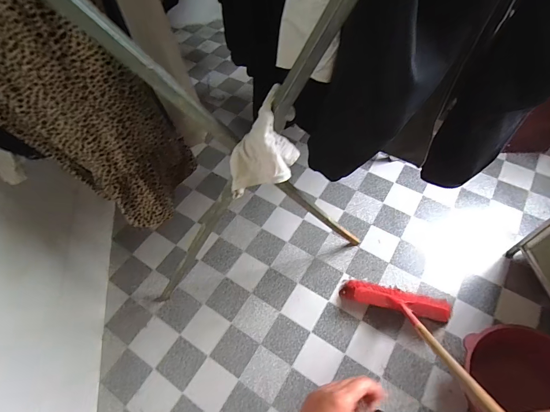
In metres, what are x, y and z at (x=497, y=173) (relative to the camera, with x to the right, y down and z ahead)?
(1.133, -0.167, 1.633)

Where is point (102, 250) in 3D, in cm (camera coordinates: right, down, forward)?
(-73.4, 18.8, 136.6)

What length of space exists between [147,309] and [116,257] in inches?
12.47

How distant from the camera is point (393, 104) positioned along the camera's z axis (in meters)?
0.58

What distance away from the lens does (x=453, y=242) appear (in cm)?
143.2

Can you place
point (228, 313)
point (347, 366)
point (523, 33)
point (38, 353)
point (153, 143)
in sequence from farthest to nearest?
point (228, 313) → point (347, 366) → point (38, 353) → point (153, 143) → point (523, 33)

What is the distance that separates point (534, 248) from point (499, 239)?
0.655 feet

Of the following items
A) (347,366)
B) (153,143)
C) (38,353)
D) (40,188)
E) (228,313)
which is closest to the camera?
(153,143)

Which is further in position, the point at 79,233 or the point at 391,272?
the point at 391,272

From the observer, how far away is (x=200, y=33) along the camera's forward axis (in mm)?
2417

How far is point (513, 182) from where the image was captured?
62.42 inches

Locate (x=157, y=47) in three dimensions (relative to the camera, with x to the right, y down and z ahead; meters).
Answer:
(-0.268, -0.360, 0.730)

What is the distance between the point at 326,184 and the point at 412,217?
16.90 inches

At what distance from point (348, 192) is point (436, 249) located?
465 millimetres

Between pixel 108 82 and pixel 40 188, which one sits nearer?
pixel 108 82

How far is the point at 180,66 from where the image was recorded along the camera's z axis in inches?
31.43

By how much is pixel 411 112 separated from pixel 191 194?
126.5 cm

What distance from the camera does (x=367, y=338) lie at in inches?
47.64

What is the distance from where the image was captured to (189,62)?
225.0 centimetres

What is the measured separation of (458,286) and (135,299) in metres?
1.32

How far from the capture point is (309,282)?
52.69 inches

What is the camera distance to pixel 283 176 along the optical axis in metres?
0.57

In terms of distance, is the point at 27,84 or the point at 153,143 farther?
the point at 153,143
